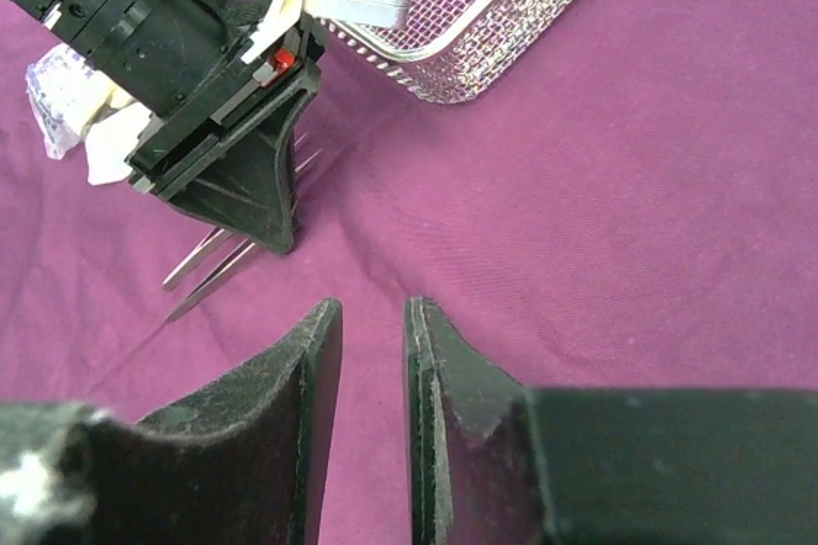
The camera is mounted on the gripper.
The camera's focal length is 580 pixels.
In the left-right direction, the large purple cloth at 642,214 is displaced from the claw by 12.4 centimetres to the right.
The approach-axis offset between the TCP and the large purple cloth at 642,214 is 9.9 centimetres.
